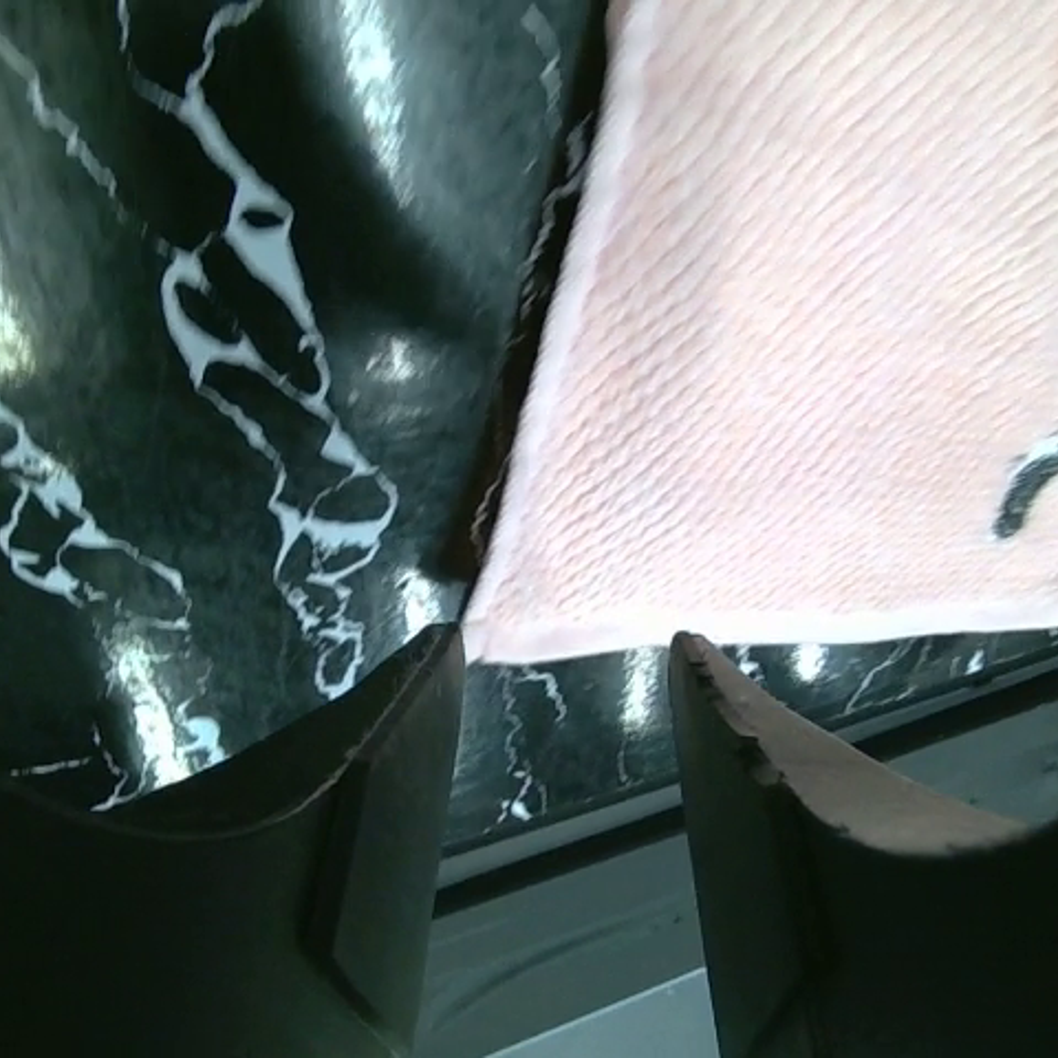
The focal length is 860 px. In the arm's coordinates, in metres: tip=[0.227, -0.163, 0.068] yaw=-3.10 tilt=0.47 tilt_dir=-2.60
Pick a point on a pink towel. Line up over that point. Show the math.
Pink towel: pixel (918, 281)
Where the gripper would land: (459, 476)
Error right in the picture ≈ 0.110 m
Error up in the picture ≈ 0.033 m
Picture right, in the arm's axes = (cos(yaw), sin(yaw)) = (cos(-3.10), sin(-3.10)) = (-0.999, -0.042)
Picture up, in the arm's axes = (-sin(yaw), cos(yaw)) = (0.042, -0.999)
Move = error right × picture right + error up × picture up = 0.110 × (-0.999, -0.042) + 0.033 × (0.042, -0.999) = (-0.109, -0.038) m
Target = tip + move = (0.227, -0.163) + (-0.109, -0.038) = (0.118, -0.201) m
Length of the move = √((-0.109)² + (-0.038)²) = 0.115 m
Lined up already (within 0.02 m)? 0.115 ≥ 0.02, so no
